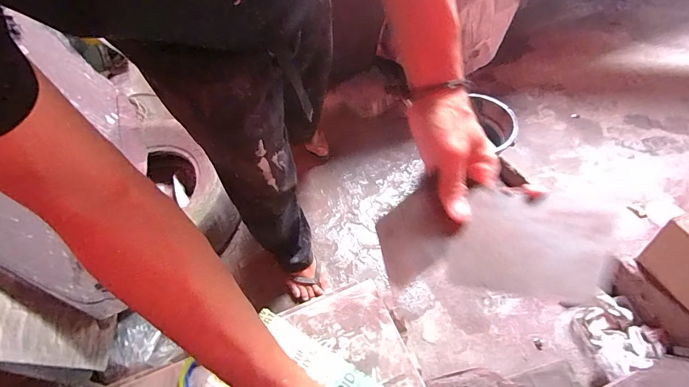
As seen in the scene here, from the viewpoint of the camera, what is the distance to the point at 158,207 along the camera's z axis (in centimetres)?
29.8

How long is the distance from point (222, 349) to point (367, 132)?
1.23 metres

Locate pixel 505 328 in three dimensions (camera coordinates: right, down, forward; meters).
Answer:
(0.423, 0.355, 0.937)

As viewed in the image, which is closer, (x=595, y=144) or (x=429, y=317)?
(x=429, y=317)

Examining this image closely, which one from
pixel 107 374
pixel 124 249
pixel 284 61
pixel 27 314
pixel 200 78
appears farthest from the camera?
pixel 107 374

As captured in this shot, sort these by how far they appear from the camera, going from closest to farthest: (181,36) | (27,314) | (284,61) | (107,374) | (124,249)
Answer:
1. (124,249)
2. (181,36)
3. (284,61)
4. (27,314)
5. (107,374)

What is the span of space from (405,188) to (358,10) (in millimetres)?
634

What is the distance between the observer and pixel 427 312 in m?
0.99

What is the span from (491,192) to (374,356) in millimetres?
376

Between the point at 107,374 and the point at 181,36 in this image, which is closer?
the point at 181,36

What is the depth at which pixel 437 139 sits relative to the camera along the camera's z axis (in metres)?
0.34

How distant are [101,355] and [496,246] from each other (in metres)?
0.90

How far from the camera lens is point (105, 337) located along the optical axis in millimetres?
828

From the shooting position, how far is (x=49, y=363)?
27.06 inches

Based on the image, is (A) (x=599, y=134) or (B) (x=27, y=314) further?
(A) (x=599, y=134)

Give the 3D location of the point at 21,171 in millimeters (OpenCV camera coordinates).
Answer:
(-203, -14, 223)

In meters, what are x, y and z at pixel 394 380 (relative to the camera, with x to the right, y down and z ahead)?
(0.079, 0.294, 0.560)

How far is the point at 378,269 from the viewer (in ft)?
3.50

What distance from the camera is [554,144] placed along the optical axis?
127.3 centimetres

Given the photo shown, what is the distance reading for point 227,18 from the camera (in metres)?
0.41

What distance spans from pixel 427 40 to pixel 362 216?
0.89 meters

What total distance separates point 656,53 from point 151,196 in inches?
83.18

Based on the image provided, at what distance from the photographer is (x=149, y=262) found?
0.27 meters
